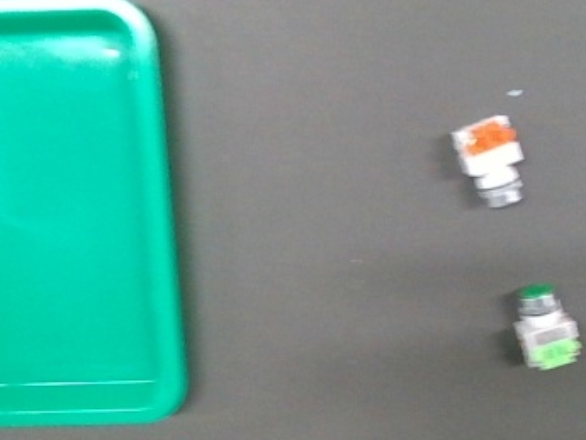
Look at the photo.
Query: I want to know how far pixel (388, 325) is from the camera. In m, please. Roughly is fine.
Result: It's 0.54 m away.
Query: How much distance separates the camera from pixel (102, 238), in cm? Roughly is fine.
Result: Close to 53 cm.
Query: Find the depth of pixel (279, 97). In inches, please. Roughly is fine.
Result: Looks like 20 in.
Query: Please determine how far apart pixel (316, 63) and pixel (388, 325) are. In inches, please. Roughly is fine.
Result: It comes to 9 in.
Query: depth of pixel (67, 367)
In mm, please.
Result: It's roughly 552 mm from the lens.
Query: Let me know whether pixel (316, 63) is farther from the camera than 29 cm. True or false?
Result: True.
